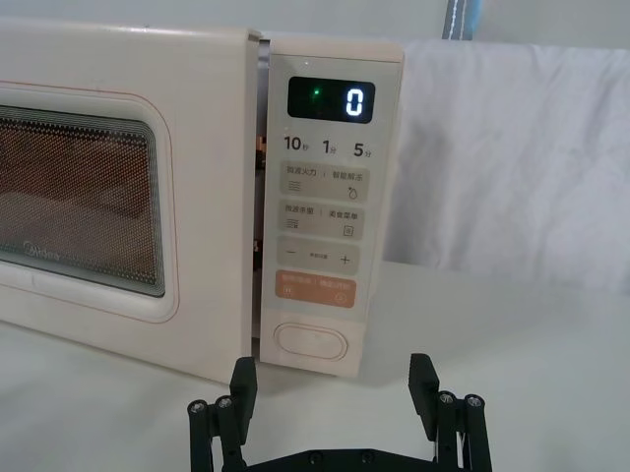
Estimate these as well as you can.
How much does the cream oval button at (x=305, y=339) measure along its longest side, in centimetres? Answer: I'd say 5.7 centimetres.
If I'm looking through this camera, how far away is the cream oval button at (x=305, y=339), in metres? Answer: The depth is 0.296 metres.
